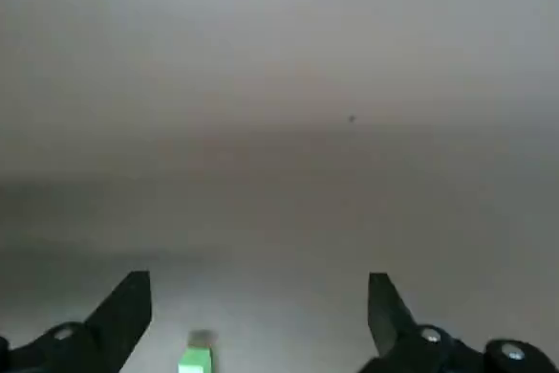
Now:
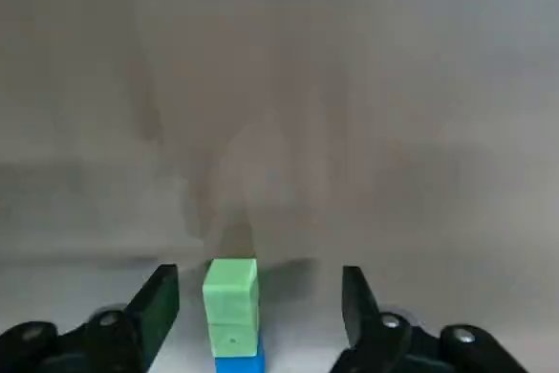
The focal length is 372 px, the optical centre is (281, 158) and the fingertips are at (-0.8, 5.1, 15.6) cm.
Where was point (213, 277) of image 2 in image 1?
[184, 360]
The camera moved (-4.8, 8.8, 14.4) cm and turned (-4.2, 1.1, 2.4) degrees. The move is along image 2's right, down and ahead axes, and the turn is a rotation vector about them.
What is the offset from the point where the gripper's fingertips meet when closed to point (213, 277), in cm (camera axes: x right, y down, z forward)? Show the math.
Match in image 1: (184, 360)
Lens distortion: too large to triangulate
Depth by eye ≈ 14.8 cm
Right of the camera = (x − centre x) × depth / focal length = (213 − 281) × 14.8 / 372 = -2.7 cm
Down from the camera = (y − centre y) × depth / focal length = (277 − 158) × 14.8 / 372 = 4.7 cm
From the fingertips = (right, down, depth) − fingertips = (-2.7, 4.7, 14.8) − (-0.8, 5.1, 15.6) = (-1.9, -0.4, -0.8) cm
Between the fingers? yes
